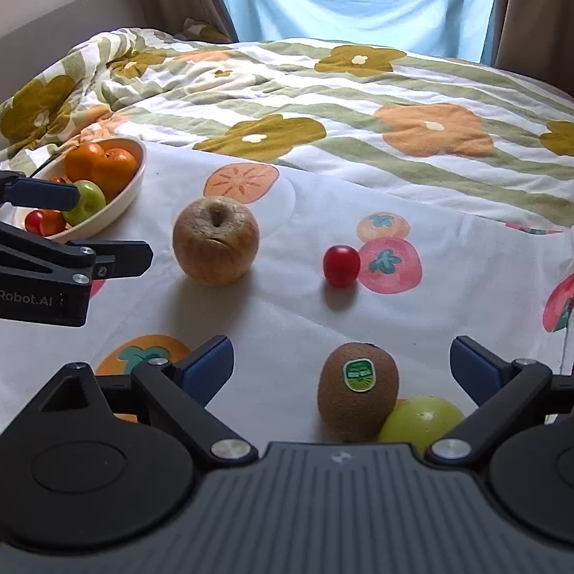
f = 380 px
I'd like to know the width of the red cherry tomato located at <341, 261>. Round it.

3 cm

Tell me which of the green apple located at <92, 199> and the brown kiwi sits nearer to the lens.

the brown kiwi

